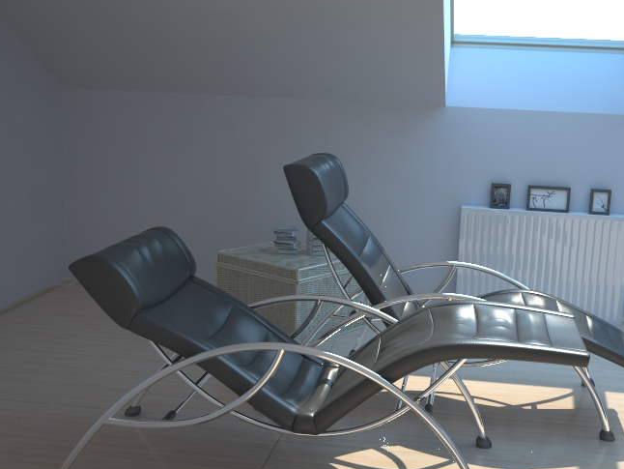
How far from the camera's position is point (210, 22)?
5.44m

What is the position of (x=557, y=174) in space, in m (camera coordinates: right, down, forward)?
(1.76, -0.43, 6.03)

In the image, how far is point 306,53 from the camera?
565 centimetres

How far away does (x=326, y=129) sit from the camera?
6.30 metres

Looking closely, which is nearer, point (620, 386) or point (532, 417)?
point (532, 417)

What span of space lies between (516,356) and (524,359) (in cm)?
3

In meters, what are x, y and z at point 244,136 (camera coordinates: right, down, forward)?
(-0.49, -0.72, 6.43)

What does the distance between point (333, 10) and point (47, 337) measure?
8.79 ft

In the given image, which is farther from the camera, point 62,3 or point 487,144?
point 487,144

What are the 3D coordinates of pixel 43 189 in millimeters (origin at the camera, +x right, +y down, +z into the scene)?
(-1958, -332, 6464)

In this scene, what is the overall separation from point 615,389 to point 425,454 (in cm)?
150

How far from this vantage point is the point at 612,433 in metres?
4.05

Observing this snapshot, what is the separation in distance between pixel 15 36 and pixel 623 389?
4520 mm

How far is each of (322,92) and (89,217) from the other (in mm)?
2091

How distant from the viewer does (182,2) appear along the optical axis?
526cm

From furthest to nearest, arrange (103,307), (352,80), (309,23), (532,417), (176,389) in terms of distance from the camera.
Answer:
(352,80), (309,23), (176,389), (532,417), (103,307)

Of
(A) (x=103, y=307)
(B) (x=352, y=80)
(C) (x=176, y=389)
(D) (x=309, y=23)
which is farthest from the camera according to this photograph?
(B) (x=352, y=80)

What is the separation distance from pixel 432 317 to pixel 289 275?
1732mm

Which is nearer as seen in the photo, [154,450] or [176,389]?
[154,450]

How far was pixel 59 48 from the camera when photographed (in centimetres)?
605

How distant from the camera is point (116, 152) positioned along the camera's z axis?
6649 millimetres

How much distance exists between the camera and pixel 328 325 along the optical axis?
557cm

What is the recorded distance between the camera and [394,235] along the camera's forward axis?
634 cm
